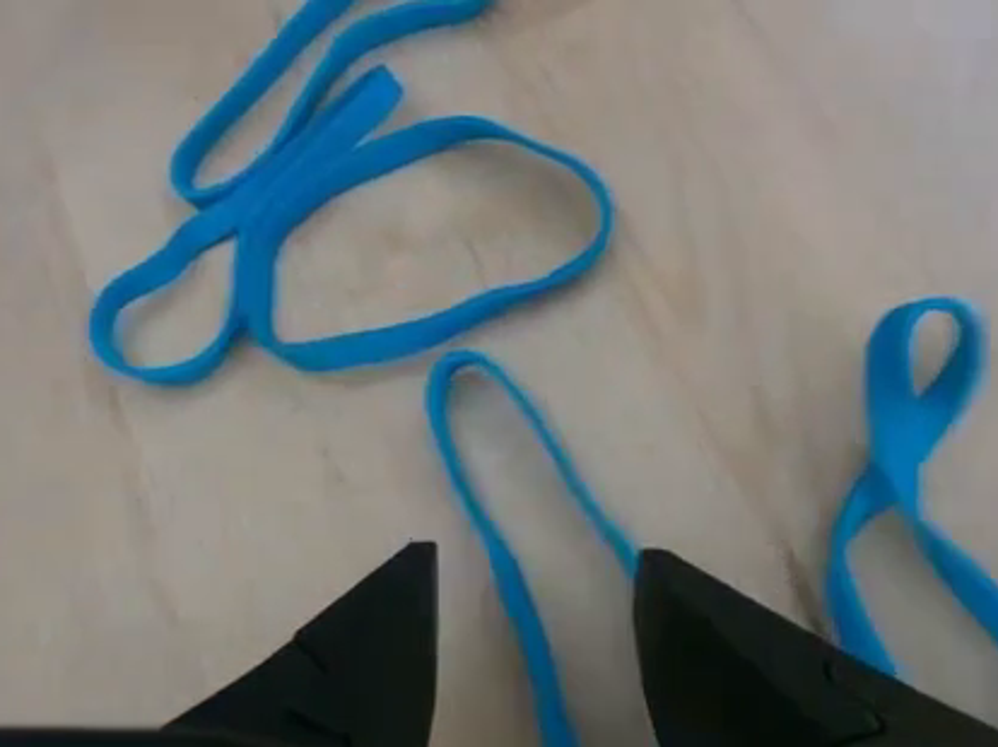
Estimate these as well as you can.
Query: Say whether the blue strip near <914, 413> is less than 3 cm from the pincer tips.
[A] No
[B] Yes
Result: A
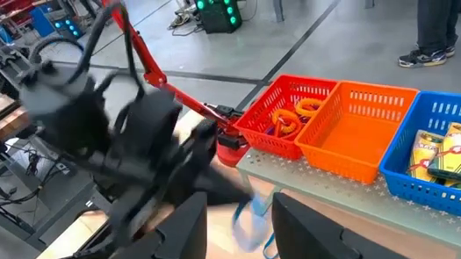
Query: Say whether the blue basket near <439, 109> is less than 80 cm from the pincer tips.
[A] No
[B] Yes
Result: B
